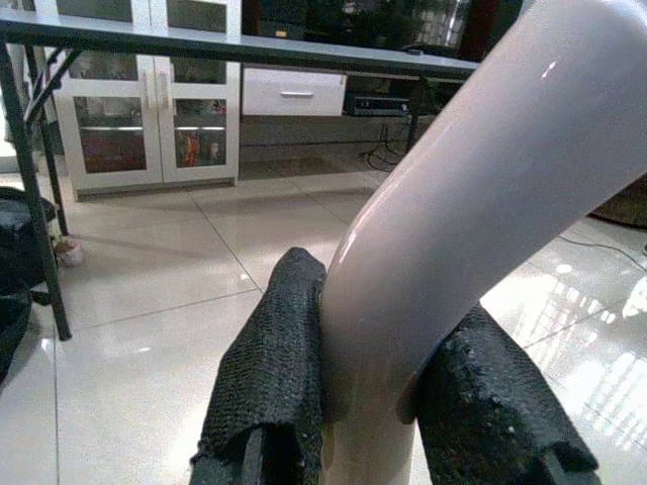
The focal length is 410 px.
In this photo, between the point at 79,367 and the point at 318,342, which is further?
the point at 79,367

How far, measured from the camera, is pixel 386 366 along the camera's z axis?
2.59 inches

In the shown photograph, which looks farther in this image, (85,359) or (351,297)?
(85,359)

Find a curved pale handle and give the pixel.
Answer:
(475, 211)

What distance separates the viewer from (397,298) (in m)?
0.061

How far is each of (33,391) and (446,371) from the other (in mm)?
972

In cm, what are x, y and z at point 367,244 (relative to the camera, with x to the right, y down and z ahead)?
(0.7, 0.1, 6.4)

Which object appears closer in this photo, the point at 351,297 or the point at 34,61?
the point at 351,297

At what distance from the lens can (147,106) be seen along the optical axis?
145.3cm

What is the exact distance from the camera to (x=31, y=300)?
886 mm

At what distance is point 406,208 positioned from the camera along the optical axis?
6.0 centimetres

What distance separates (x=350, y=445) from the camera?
74mm

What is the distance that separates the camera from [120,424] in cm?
74.7

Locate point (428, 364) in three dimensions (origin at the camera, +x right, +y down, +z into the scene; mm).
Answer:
(17, 21, 67)

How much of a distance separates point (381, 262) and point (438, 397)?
0.077ft

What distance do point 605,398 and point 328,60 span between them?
3.349 feet

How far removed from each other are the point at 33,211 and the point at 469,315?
92.7cm

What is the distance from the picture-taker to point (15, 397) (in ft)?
2.544
